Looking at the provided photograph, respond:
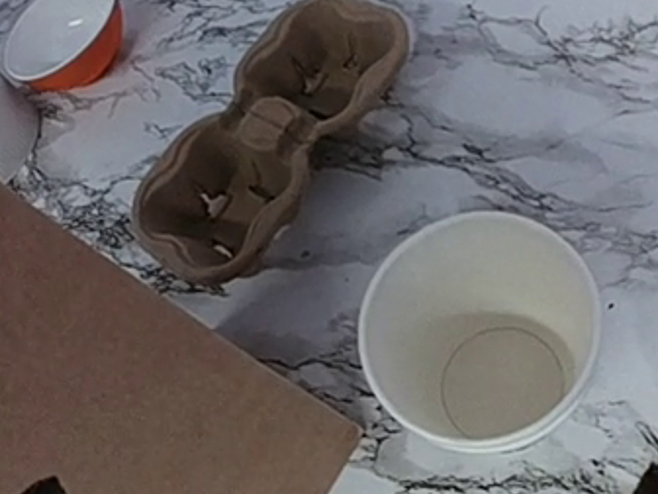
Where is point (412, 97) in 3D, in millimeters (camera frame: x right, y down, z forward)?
(56, -100, 442)

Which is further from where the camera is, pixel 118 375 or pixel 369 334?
pixel 369 334

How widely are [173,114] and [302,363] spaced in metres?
0.23

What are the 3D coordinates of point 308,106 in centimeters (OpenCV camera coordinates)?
(-1.4, -9.6, 46.0)

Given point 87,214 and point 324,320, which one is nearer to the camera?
point 324,320

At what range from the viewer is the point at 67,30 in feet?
1.79

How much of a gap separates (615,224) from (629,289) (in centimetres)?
4.0

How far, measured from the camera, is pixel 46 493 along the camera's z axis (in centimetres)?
9.1

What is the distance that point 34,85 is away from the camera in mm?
506

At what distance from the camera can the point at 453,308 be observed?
302mm

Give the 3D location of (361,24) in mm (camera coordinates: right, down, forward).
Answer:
(21, -146, 428)

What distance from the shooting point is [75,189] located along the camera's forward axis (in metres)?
0.51

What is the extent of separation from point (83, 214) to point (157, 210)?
0.353 feet

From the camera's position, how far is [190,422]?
226 millimetres

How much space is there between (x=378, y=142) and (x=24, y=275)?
0.31m

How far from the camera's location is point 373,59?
439mm

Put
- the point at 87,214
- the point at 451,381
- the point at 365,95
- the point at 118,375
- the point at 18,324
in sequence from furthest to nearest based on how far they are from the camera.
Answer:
the point at 87,214 → the point at 365,95 → the point at 451,381 → the point at 118,375 → the point at 18,324

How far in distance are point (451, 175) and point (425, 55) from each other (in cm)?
10.0

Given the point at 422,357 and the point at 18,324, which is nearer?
the point at 18,324

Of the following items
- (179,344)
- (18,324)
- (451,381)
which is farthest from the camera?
(451,381)

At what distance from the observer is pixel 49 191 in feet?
1.69

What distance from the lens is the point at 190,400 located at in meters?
0.22

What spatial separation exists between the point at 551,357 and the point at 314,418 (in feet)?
0.40
